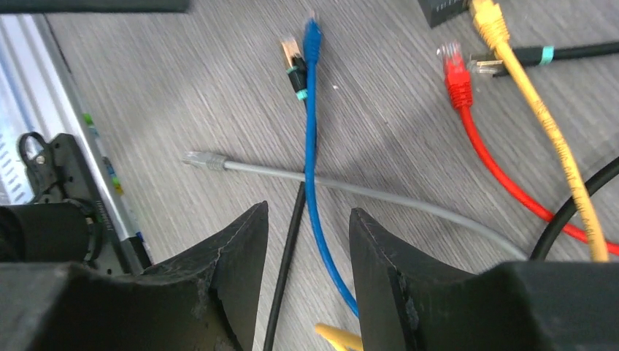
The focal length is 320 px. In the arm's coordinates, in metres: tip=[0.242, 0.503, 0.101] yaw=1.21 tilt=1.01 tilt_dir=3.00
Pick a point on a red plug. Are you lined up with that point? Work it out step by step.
Red plug: at (456, 72)
Going straight down, the gripper lands at: (344, 209)
Offset right in the image ~ 0.075 m
Offset up in the image ~ 0.086 m
Image right, in the arm's axes = (cos(yaw), sin(yaw)) = (cos(1.21), sin(1.21)) = (0.353, 0.936)
Image up, in the arm's axes = (-sin(yaw), cos(yaw)) = (-0.936, 0.353)
Move = offset right * image right + offset up * image up = 0.075 * (0.353, 0.936) + 0.086 * (-0.936, 0.353) = (-0.054, 0.101) m
Target = tip + move = (0.242, 0.503) + (-0.054, 0.101) = (0.188, 0.604) m
Length of the move = sqrt((-0.054)**2 + 0.101**2) = 0.115 m
Lined up (within 0.02 m)? 0.115 >= 0.02, so no
